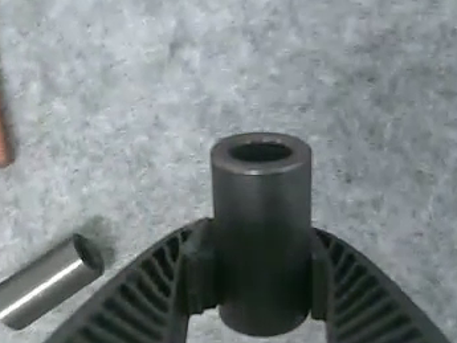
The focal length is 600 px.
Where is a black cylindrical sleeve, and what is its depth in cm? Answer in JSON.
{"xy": [260, 203], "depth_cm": 11.0}
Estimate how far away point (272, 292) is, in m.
0.117
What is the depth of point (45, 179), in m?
0.223
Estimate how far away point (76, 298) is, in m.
0.216
